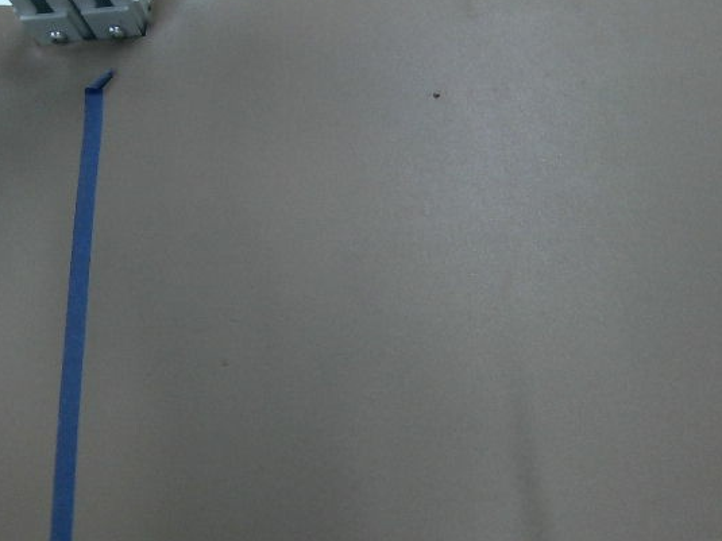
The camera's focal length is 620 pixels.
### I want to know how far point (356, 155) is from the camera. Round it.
33 centimetres.

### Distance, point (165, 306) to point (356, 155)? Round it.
12 centimetres.

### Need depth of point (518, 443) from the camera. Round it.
28 centimetres.

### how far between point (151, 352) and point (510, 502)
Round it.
18 centimetres.

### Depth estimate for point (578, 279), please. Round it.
30 centimetres.

